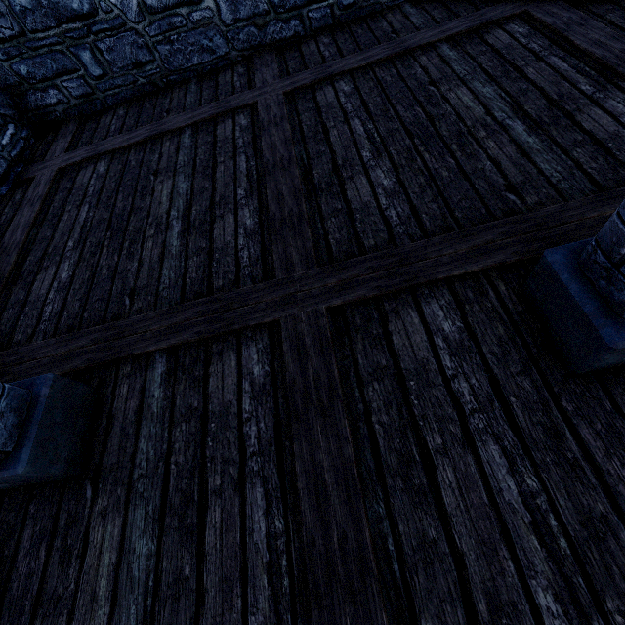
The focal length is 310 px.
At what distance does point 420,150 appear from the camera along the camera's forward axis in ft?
8.64

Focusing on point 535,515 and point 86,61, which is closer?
point 535,515

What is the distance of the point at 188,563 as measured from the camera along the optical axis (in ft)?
5.05

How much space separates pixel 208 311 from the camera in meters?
2.26

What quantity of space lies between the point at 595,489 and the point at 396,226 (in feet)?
5.86

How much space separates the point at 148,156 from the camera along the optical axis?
143 inches

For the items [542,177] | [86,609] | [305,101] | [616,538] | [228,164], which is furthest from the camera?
[305,101]

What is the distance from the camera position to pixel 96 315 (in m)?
2.54

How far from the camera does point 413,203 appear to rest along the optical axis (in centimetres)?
237

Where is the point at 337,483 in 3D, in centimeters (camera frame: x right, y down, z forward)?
(12, 84, 153)

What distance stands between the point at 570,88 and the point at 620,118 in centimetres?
52

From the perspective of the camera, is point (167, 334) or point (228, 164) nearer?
point (167, 334)

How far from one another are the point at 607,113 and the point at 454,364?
2389 millimetres

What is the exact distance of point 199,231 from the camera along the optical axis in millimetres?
2764

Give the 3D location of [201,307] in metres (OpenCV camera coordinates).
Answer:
(-0.81, -0.04, 2.29)

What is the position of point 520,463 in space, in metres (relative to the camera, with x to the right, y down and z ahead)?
(0.95, 0.69, 1.44)

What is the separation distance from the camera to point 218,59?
14.4ft

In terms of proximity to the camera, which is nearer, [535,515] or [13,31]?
[535,515]

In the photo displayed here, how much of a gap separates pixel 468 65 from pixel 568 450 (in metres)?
3.49

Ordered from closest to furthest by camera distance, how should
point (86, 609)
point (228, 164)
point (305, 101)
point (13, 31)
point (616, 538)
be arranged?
point (616, 538) < point (86, 609) < point (228, 164) < point (305, 101) < point (13, 31)

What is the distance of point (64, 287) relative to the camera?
2.81 metres

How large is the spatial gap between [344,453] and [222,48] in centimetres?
530

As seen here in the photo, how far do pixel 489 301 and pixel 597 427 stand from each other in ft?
2.52
